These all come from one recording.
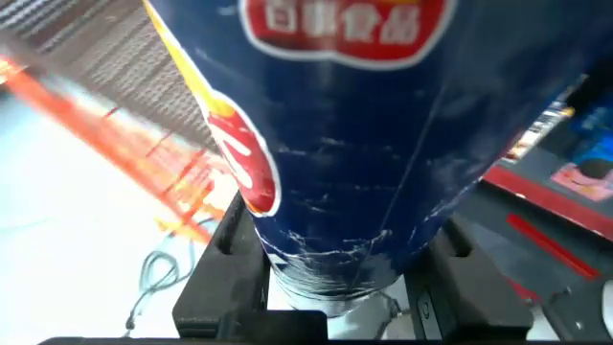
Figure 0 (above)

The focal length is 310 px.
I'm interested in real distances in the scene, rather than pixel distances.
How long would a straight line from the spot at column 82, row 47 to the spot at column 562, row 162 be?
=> roughly 885 mm
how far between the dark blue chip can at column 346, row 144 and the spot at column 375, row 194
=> About 12 mm.
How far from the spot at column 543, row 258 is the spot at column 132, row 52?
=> It comes to 1300 mm.
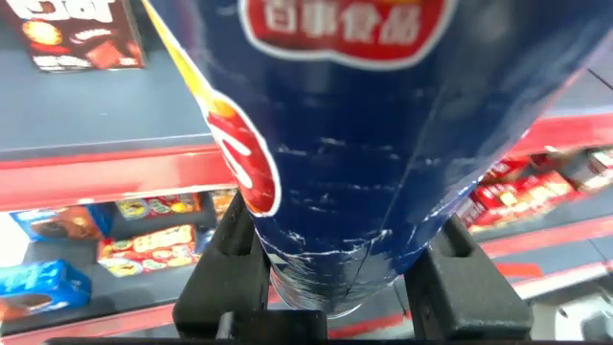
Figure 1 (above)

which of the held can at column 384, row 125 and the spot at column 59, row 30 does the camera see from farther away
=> The spot at column 59, row 30 is further.
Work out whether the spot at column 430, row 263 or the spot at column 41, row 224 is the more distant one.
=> That's the spot at column 41, row 224.
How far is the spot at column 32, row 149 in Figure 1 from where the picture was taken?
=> About 210 mm from the camera.
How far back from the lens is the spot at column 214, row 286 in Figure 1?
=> About 71 mm.
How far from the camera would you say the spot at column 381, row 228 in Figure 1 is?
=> Somewhere near 58 mm.
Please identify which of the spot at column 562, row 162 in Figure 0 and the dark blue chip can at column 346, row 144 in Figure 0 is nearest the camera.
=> The dark blue chip can at column 346, row 144 in Figure 0 sits closer.
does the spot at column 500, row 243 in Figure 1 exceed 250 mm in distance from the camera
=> yes
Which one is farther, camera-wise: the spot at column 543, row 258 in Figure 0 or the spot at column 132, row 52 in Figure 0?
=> The spot at column 543, row 258 in Figure 0, I'd say.
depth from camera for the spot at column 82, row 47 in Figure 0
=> Roughly 416 mm.
